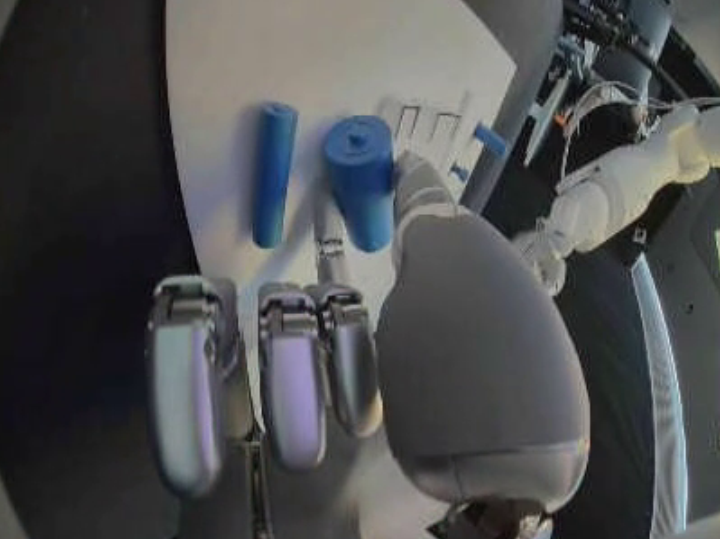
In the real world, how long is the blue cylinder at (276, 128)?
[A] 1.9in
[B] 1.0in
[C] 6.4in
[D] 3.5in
A

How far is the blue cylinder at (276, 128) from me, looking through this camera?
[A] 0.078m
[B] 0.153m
A

